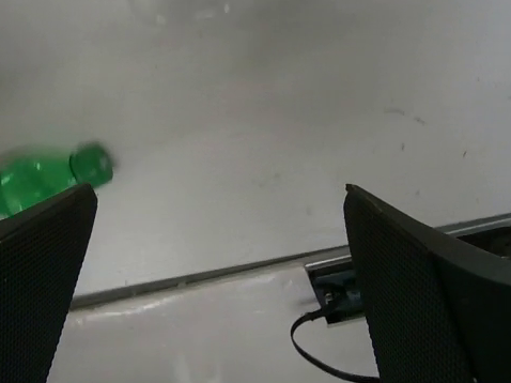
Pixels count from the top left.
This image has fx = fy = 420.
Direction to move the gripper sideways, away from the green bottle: right.
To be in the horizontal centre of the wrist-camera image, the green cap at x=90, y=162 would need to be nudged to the right.
